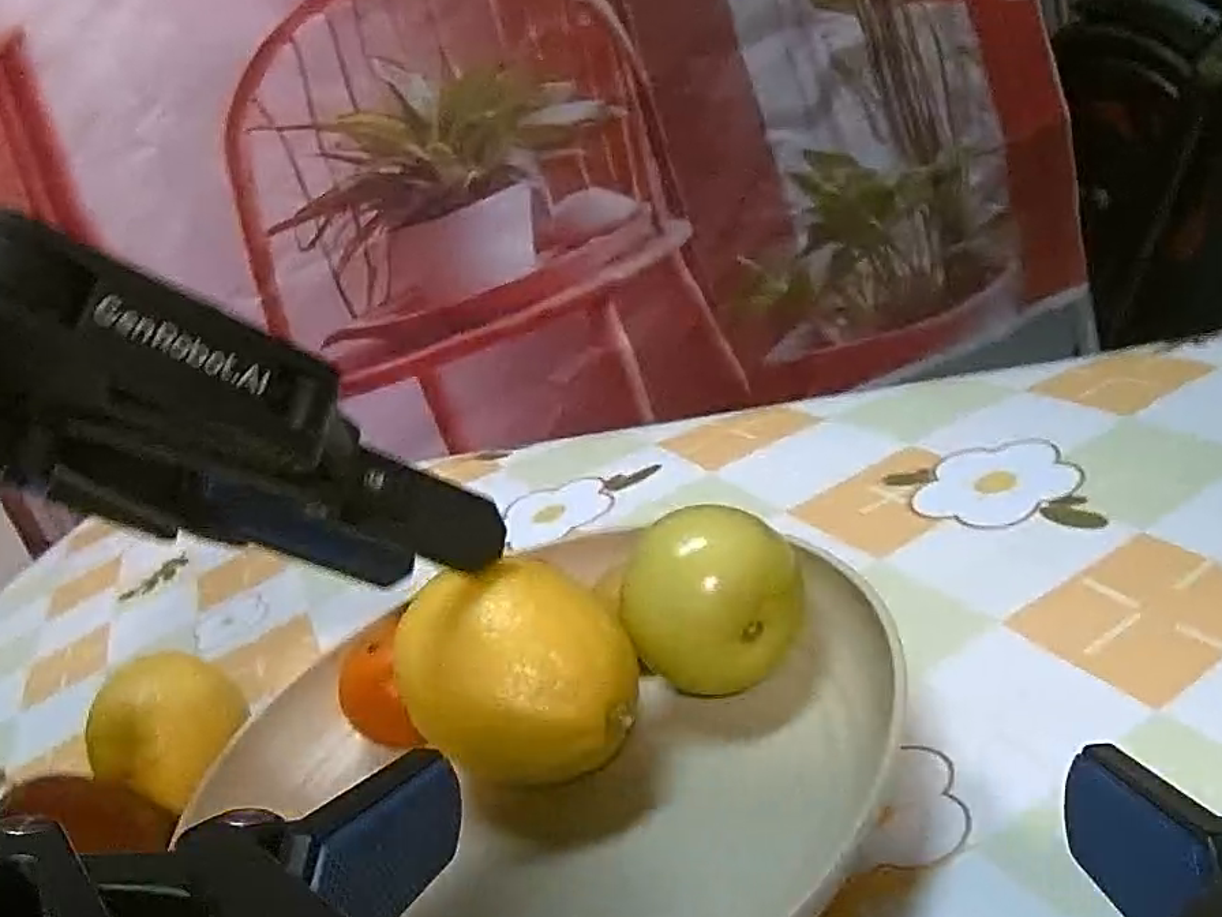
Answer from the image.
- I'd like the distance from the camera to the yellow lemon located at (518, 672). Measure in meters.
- Roughly 0.222 m
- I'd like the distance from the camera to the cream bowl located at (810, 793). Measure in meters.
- Roughly 0.221 m
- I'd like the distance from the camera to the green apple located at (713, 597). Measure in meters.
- Roughly 0.241 m
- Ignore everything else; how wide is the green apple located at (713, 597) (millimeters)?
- Roughly 45 mm
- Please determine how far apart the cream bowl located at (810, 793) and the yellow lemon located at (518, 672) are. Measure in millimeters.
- Roughly 70 mm
